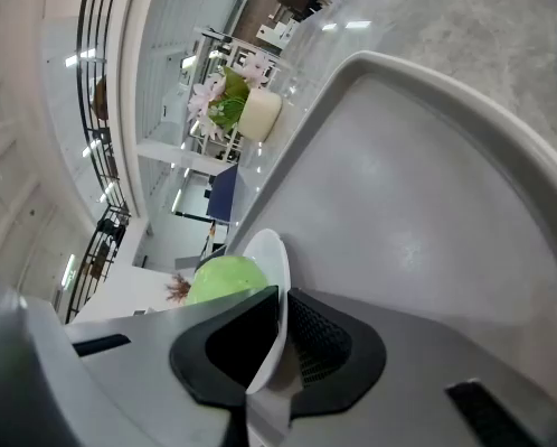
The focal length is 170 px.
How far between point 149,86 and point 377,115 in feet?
11.356

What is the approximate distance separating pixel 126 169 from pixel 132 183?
41.0 cm

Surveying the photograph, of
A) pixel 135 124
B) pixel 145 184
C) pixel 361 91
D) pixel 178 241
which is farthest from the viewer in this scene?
pixel 178 241

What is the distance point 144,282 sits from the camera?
2272mm

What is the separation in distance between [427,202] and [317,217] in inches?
3.17

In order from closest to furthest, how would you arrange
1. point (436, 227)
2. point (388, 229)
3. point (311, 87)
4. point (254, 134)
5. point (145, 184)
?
point (436, 227)
point (388, 229)
point (311, 87)
point (254, 134)
point (145, 184)

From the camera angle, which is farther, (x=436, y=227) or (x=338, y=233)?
(x=338, y=233)

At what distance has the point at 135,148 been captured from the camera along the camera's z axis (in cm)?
228.4

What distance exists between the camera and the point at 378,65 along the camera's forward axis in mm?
72

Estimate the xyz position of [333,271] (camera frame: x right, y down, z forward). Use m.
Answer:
(0.036, 0.032, 0.106)

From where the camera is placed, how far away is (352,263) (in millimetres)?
94

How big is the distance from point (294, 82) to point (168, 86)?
4.032 meters

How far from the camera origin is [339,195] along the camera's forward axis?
0.368ft

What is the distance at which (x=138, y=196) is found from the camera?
3.276 m

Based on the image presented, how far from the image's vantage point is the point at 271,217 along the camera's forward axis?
214mm

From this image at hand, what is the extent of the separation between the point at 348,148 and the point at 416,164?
5.4 cm

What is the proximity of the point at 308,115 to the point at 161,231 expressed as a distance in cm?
559.1

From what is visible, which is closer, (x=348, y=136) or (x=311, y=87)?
(x=348, y=136)

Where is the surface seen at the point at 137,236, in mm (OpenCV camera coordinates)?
(-3571, 407, 3582)

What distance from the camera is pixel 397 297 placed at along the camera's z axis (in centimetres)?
6.6

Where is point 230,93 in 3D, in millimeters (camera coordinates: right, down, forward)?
(-103, -272, 292)

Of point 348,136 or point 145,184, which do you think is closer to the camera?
point 348,136

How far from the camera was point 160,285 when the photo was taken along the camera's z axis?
2361 mm
